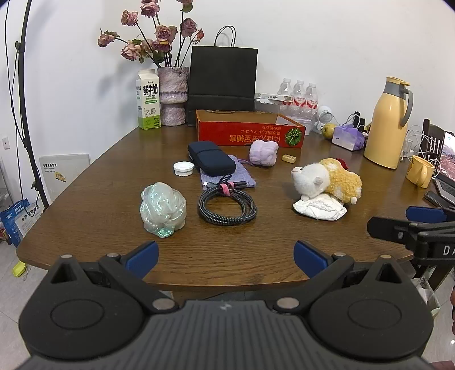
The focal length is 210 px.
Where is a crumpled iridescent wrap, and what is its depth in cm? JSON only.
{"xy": [163, 209], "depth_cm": 24.6}
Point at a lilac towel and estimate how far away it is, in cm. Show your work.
Location: (264, 152)
Edges: (249, 151), (276, 154)
Apparent span = sqrt((276 - 249)**2 + (154 - 151)**2) = 27 px
True span ~ 6.2 cm
Depth = focal length * true span / apparent span = 210 * 6.2 / 27 = 48.2 cm
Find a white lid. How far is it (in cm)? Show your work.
Location: (183, 168)
Edges: (173, 168), (193, 168)
Apparent span = 193 - 173 = 20 px
True span ~ 4.0 cm
Depth = focal length * true span / apparent span = 210 * 4.0 / 20 = 42.0 cm
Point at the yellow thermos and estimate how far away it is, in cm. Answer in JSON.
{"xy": [390, 122], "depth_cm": 50.7}
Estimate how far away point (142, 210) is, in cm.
25.1
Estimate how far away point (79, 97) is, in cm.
78.9
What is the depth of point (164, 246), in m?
0.251
